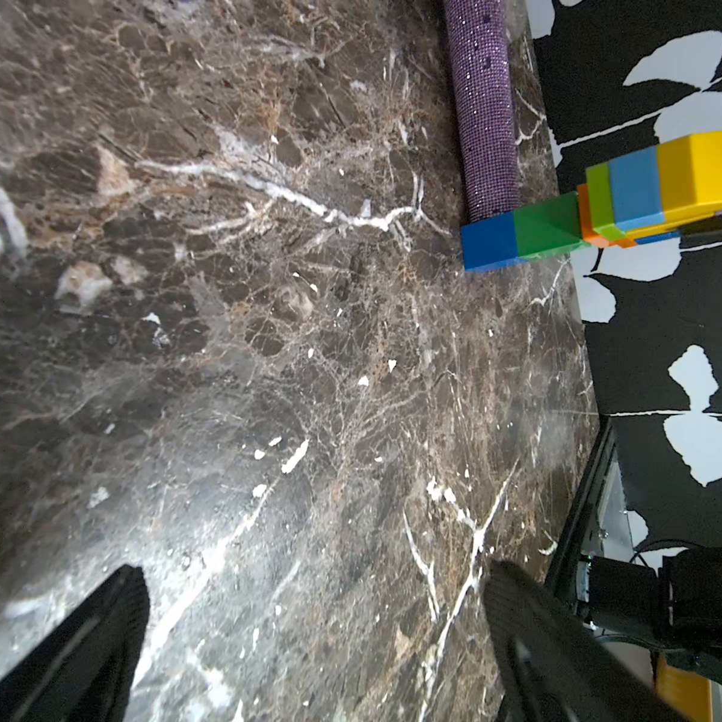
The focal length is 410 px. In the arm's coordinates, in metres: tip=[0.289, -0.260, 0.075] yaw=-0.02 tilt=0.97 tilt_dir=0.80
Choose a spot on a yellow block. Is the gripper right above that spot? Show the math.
Yellow block: at (707, 184)
Spot straight below the gripper: (183, 533)
Gap right in the picture ≈ 0.183 m
Gap up in the picture ≈ 0.137 m
Picture right, in the arm's axes = (cos(yaw), sin(yaw)) = (cos(-0.02), sin(-0.02)) = (1.000, -0.020)
Picture up, in the arm's axes = (-sin(yaw), cos(yaw)) = (0.020, 1.000)
Move = gap right · picture right + gap up · picture up = 0.183 · (1.000, -0.020) + 0.137 · (0.020, 1.000) = (0.186, 0.133) m
New position = tip + move = (0.289, -0.260) + (0.186, 0.133) = (0.475, -0.127) m
Length of the move = √(0.186² + 0.133²) = 0.229 m
Lined up (within 0.02 m)? 0.229 ≥ 0.02, so no
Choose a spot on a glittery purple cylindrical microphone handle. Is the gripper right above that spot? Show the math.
Glittery purple cylindrical microphone handle: at (479, 53)
Spot straight below the gripper: (183, 533)
Gap right in the picture ≈ 0.196 m
Gap up in the picture ≈ 0.285 m
Picture right, in the arm's axes = (cos(yaw), sin(yaw)) = (cos(-0.02), sin(-0.02)) = (1.000, -0.020)
Picture up, in the arm's axes = (-sin(yaw), cos(yaw)) = (0.020, 1.000)
Move = gap right · picture right + gap up · picture up = 0.196 · (1.000, -0.020) + 0.285 · (0.020, 1.000) = (0.202, 0.281) m
New position = tip + move = (0.289, -0.260) + (0.202, 0.281) = (0.491, 0.021) m
Length of the move = √(0.202² + 0.281²) = 0.346 m
Lined up (within 0.02 m)? 0.346 ≥ 0.02, so no
